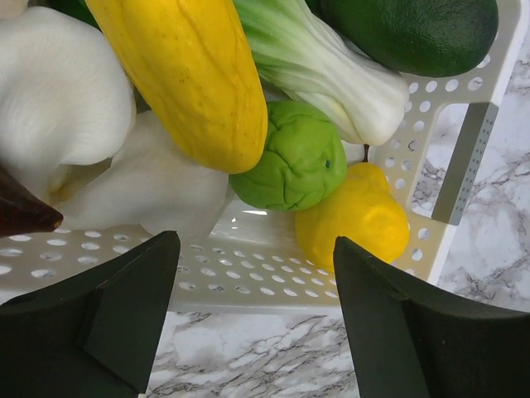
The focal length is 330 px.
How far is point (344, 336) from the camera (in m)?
0.311
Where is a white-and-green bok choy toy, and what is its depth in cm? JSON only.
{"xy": [323, 70], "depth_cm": 17.5}
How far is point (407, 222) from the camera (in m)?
0.213
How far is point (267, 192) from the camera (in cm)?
17.6
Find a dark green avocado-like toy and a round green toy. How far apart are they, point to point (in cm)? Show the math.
Dark green avocado-like toy: at (414, 28), depth ≈ 17.1 cm
Round green toy: at (290, 166), depth ≈ 16.7 cm
Offset across the image ≈ 10.0 cm
Depth offset = 17.1 - 16.7 = 0.4 cm
Distance = √(offset across the image² + depth offset²) = √(10.0² + 0.4²) = 10.0 cm
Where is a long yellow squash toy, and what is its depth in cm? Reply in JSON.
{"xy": [191, 75], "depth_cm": 11.3}
